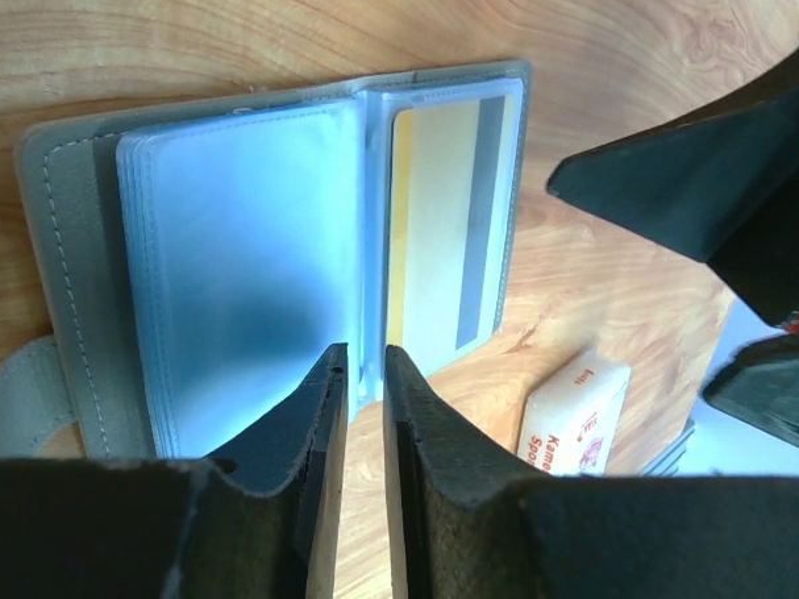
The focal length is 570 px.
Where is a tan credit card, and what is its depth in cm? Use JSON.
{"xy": [454, 137], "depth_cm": 16.1}
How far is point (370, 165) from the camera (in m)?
0.143
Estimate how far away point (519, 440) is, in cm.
30.9
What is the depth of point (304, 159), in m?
0.127
